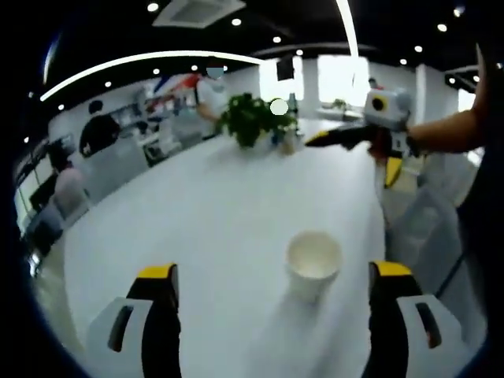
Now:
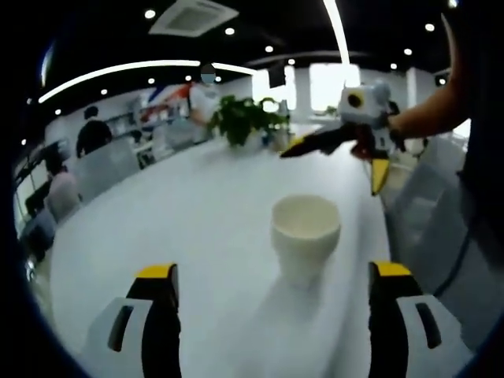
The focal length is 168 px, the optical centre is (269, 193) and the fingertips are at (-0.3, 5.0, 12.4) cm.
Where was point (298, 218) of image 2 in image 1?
[307, 255]
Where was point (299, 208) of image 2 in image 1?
[308, 244]
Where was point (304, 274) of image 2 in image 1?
[309, 292]
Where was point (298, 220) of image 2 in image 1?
[306, 257]
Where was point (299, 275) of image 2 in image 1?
[305, 291]
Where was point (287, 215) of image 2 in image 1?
[297, 251]
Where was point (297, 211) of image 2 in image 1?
[306, 247]
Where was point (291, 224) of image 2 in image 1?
[300, 261]
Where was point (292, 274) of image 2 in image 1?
[299, 290]
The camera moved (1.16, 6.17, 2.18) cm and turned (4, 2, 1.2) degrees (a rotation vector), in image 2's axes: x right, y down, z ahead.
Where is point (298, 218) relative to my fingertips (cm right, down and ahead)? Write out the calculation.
Match in image 1: (307, 255)
Lens distortion: too large to triangulate
Estimated depth ≈ 16.2 cm
Right of the camera = (x - centre x) · depth / focal length = (298 - 269) · 16.2 / 168 = 2.8 cm
Down from the camera = (y - centre y) · depth / focal length = (218 - 193) · 16.2 / 168 = 2.4 cm
Offset = (right, down, depth) - fingertips = (2.8, 2.4, 16.2) - (-0.3, 5.0, 12.4) = (3.1, -2.6, 3.8) cm
If I closed now, would that point be between the fingertips? no
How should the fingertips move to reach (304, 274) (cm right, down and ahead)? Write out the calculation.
Match in image 1: (309, 292)
Lens distortion: too large to triangulate
Estimated depth ≈ 16.5 cm
Right of the camera ≈ 3.8 cm
Down from the camera ≈ 8.7 cm
Offset = (right, down, depth) - fingertips = (3.8, 8.7, 16.5) - (-0.3, 5.0, 12.4) = (4.1, 3.7, 4.1) cm
If I closed now, would that point be between the fingertips? no
